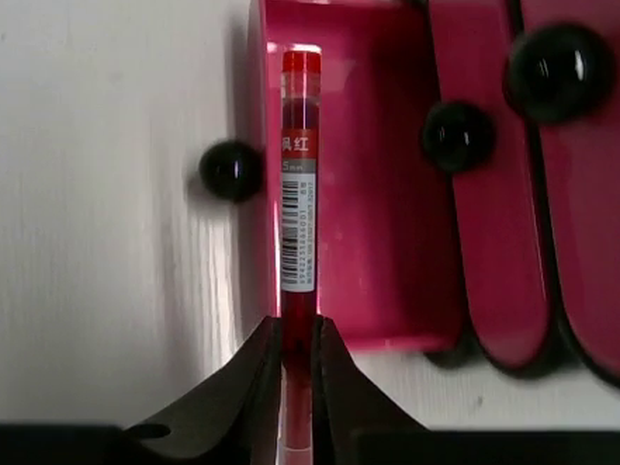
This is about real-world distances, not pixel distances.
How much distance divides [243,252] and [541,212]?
0.148m

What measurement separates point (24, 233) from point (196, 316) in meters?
0.087

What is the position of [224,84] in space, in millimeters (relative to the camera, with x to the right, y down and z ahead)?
(-45, -77, 294)

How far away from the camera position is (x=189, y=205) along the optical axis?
27.8cm

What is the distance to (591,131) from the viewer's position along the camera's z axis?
163 millimetres

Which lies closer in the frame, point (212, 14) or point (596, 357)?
point (596, 357)

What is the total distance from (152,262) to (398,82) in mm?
164

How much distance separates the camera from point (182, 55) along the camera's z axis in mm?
291

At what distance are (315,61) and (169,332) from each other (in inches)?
6.90

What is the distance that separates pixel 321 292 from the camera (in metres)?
0.280

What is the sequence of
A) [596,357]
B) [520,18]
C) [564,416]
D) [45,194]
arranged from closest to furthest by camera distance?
[596,357]
[520,18]
[45,194]
[564,416]

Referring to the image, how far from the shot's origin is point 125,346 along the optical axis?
0.848 ft

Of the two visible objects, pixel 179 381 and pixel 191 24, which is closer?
pixel 179 381

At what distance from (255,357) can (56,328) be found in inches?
6.93

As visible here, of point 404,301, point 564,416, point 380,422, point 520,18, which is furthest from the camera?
point 564,416

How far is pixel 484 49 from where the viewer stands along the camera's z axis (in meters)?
0.214

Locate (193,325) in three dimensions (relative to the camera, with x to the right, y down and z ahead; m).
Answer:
(-0.057, 0.046, 0.269)

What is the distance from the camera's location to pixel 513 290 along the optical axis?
203 millimetres

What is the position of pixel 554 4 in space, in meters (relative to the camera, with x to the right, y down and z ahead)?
(0.078, -0.072, 0.177)

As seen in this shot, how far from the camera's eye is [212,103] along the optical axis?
0.291 metres

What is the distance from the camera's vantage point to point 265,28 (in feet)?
0.861

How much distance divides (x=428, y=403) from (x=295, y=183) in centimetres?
20.9

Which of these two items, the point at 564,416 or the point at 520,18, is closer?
the point at 520,18
